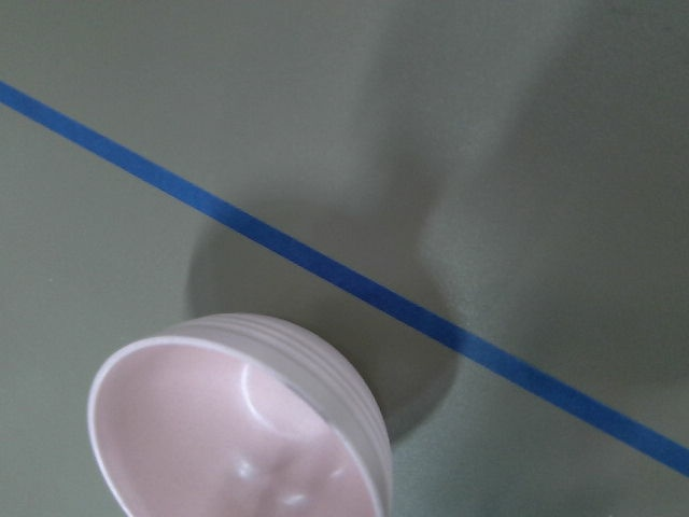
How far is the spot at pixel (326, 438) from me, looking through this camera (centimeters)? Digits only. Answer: 21.4
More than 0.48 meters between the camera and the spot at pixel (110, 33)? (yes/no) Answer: No.
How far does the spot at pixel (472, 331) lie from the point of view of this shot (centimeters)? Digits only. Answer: 18.5
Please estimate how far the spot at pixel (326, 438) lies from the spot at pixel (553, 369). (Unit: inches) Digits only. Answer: 3.8
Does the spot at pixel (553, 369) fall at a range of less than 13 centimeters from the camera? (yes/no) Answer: No.
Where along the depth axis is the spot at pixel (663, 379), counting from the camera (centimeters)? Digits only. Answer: 16.6
